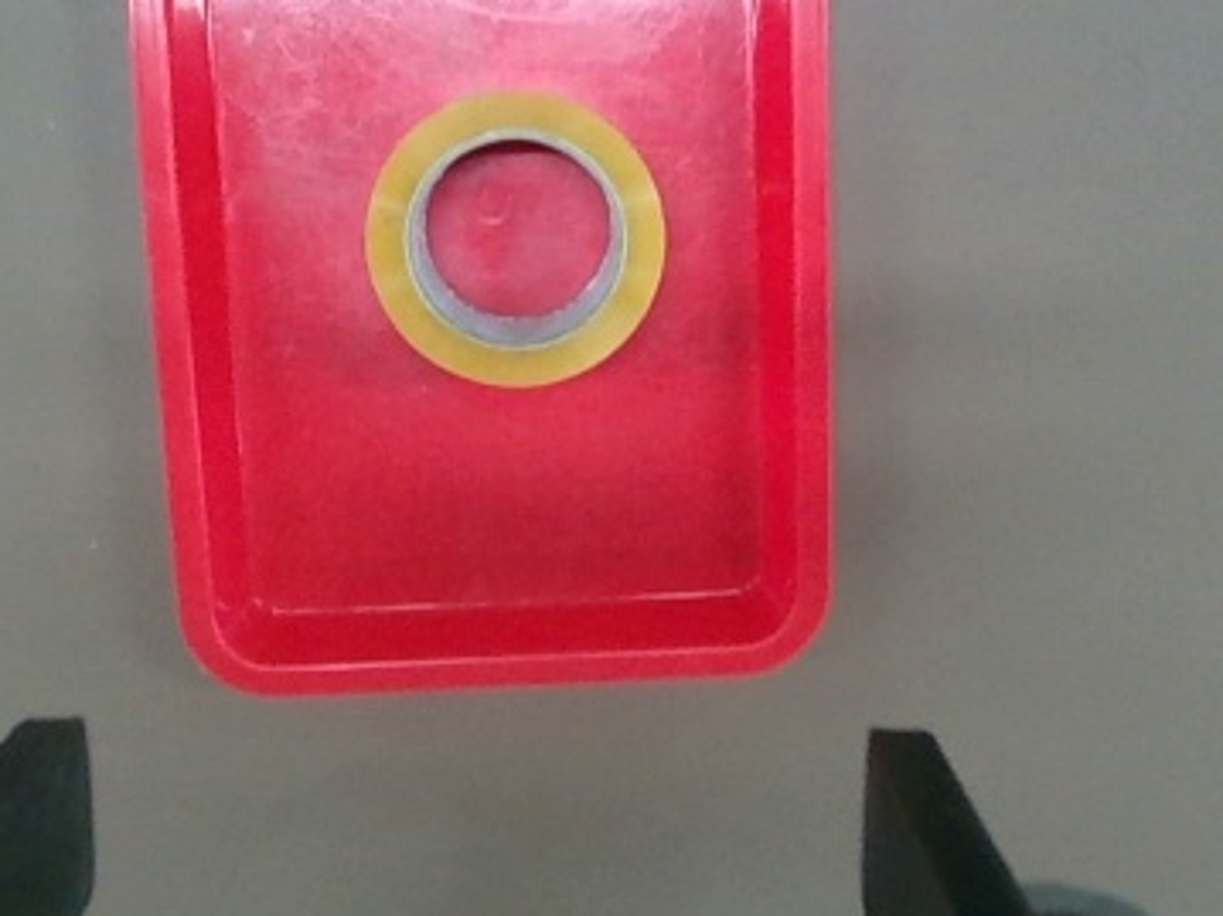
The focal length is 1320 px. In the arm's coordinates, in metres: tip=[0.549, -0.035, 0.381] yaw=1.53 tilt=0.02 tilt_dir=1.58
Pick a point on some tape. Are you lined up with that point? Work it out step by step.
Tape: at (519, 352)
Spot straight below the gripper: (522, 332)
Offset right in the picture ≈ -0.002 m
Offset up in the picture ≈ -0.006 m
Picture right, in the arm's axes = (cos(yaw), sin(yaw)) = (cos(1.53), sin(1.53)) = (0.041, 0.999)
Picture up, in the arm's axes = (-sin(yaw), cos(yaw)) = (-0.999, 0.041)
Move = offset right × picture right + offset up × picture up = -0.002 × (0.041, 0.999) + (-0.006) × (-0.999, 0.041) = (0.006, -0.002) m
Goal = tip + move = (0.549, -0.035) + (0.006, -0.002) = (0.555, -0.037) m
Distance to move = √(0.006² + (-0.002)²) = 0.006 m
Lined up (within 0.02 m)? 0.006 < 0.02, so yes
